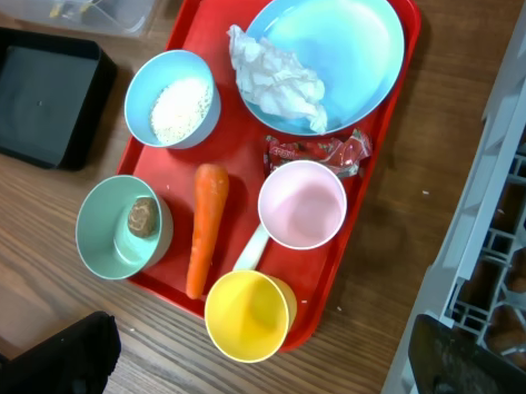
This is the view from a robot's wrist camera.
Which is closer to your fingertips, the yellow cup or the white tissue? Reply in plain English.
Between the yellow cup and the white tissue, the closer to the fingers is the yellow cup.

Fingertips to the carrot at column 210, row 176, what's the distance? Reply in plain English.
The carrot is located 0.304 m from the end effector's fingertips.

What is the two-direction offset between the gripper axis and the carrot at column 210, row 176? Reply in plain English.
The sideways and vertical offset from the gripper's axis to the carrot at column 210, row 176 is 0.055 m left and 0.068 m down.

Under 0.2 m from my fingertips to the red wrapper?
No.

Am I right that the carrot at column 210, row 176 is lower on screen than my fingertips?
No.

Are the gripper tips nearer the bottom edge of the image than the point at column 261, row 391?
No.

